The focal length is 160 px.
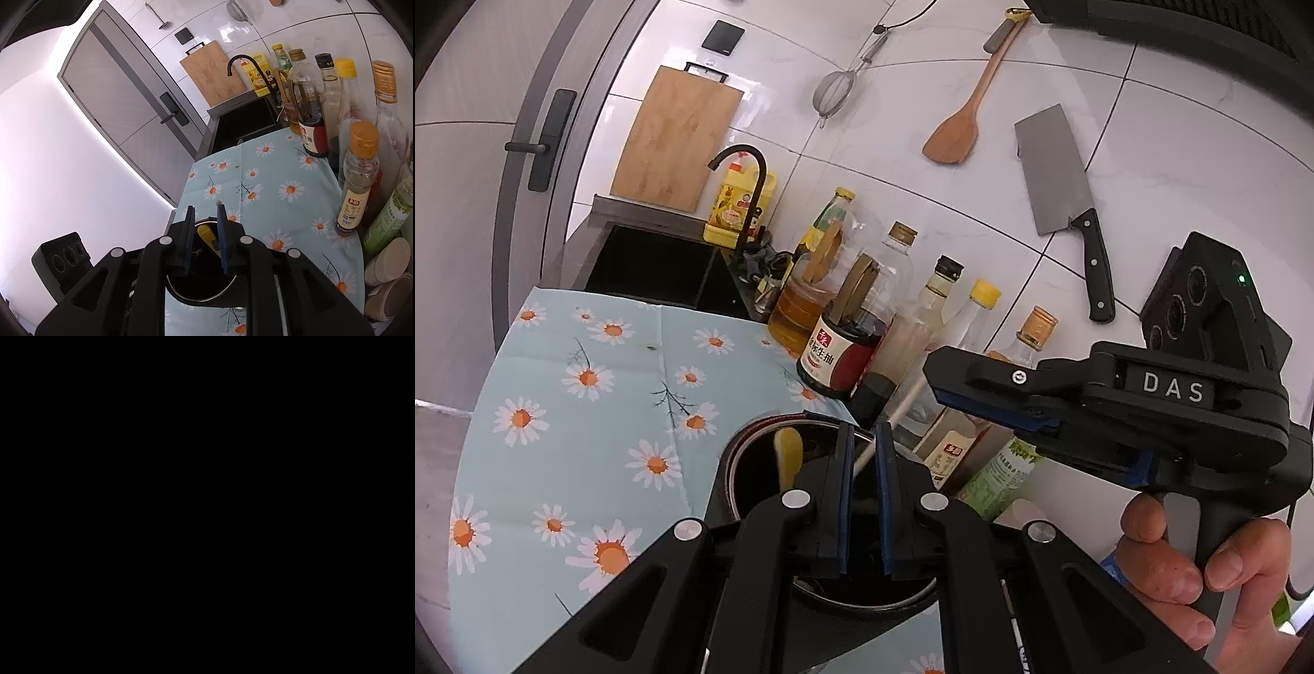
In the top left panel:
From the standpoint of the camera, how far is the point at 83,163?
43.55 inches

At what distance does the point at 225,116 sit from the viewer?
911 millimetres

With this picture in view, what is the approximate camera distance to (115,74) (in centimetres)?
87.8

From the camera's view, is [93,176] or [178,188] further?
[178,188]

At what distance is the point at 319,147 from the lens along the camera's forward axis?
304 mm

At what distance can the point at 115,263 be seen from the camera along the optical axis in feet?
0.180

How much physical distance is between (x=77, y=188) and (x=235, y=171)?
1.297 m

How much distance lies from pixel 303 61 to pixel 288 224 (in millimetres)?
332

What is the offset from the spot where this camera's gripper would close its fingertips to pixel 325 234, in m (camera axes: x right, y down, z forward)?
(0.216, 0.078, 0.078)

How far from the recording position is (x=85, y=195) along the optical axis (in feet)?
3.494

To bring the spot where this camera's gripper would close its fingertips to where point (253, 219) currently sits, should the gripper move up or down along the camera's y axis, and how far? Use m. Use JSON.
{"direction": "down", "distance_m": 0.070}

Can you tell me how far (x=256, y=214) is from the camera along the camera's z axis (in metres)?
0.335

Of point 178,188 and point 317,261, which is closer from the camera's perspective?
point 317,261

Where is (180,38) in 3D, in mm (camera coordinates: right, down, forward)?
(-144, -769, 671)

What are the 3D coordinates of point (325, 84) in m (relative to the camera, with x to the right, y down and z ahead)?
(0.205, -0.147, 0.180)

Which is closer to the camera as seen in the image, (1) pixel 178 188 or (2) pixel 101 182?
(2) pixel 101 182

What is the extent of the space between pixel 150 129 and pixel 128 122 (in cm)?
21.0

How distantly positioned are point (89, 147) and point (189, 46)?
1.201m

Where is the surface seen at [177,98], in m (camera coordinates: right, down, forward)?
(-0.183, -0.488, 0.980)

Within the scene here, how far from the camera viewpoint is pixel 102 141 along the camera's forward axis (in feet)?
4.304

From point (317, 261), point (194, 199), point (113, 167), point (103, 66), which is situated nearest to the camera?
point (317, 261)

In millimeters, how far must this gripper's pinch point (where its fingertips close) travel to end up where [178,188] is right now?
1553

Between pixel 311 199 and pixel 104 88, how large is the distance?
1.441 m

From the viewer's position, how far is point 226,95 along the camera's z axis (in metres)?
0.885

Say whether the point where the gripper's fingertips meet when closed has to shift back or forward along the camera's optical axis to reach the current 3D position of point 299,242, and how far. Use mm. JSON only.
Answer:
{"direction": "forward", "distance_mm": 103}

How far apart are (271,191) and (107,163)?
57.98 inches

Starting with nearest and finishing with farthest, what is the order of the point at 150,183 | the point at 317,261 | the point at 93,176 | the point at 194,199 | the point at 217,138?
the point at 317,261 < the point at 194,199 < the point at 217,138 < the point at 93,176 < the point at 150,183
